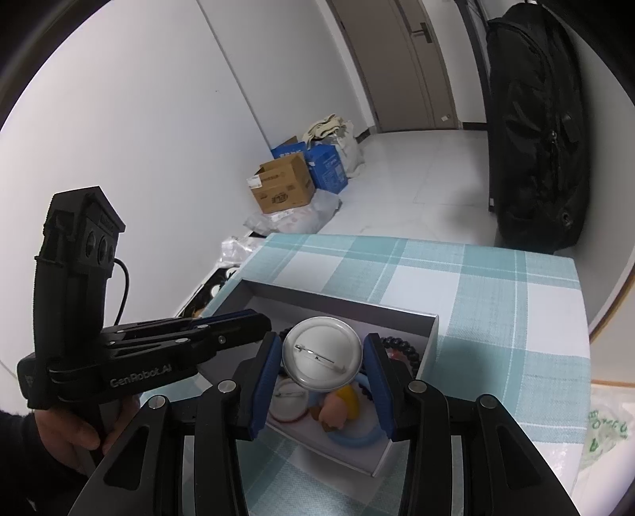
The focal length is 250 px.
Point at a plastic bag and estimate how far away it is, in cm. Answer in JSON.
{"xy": [307, 219], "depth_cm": 109.8}
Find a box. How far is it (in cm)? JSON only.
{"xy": [283, 183], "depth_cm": 107.0}
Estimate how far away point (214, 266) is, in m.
1.112
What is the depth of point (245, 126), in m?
1.077
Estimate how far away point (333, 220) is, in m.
1.199
